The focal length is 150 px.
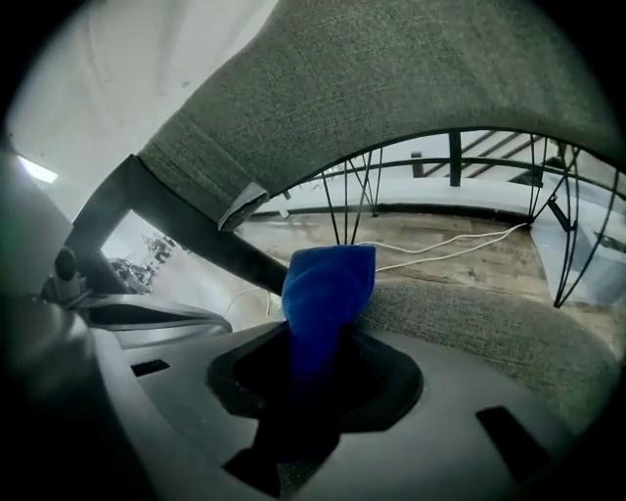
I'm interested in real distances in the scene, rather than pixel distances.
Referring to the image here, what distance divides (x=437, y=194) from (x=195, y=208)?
93.7 cm

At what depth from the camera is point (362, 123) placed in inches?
3.61

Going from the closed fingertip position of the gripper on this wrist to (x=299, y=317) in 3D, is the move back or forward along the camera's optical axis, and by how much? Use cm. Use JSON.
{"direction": "back", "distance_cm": 1.9}

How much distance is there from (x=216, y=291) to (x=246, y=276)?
48.08 inches

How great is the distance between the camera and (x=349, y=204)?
3.142 feet

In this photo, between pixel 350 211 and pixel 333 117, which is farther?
pixel 350 211

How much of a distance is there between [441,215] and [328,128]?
2.746 feet

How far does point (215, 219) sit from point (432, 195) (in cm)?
91.0

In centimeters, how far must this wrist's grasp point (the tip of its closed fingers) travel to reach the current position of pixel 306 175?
11.8

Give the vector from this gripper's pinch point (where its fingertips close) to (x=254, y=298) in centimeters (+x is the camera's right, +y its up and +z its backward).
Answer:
(-34.9, -23.7, -71.0)

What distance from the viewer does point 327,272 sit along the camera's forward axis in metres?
0.098

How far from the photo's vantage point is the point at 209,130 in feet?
0.257

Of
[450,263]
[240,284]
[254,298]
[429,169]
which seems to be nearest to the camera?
[450,263]

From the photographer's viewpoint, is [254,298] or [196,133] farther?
[254,298]

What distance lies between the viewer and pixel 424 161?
0.619m

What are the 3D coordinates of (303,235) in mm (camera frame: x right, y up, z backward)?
(-83, 105, -1067)

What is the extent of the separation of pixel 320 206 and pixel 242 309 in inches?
35.40

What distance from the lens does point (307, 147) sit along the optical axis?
105 mm

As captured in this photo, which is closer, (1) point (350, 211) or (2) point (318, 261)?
(2) point (318, 261)

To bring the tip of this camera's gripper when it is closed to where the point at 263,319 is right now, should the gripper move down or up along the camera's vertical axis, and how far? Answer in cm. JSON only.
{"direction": "down", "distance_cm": 29.7}

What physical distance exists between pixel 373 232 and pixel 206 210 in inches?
31.07

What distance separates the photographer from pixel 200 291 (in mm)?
1196

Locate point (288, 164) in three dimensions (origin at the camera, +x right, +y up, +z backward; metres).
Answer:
(-0.022, 0.070, -0.111)

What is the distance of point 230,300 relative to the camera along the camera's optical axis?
907mm

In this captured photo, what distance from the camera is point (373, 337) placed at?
0.209ft

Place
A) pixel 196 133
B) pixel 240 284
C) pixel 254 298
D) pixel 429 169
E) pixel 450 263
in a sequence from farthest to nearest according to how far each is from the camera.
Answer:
1. pixel 429 169
2. pixel 240 284
3. pixel 254 298
4. pixel 450 263
5. pixel 196 133

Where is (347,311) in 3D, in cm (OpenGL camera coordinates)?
(2.1, -3.9, -8.9)
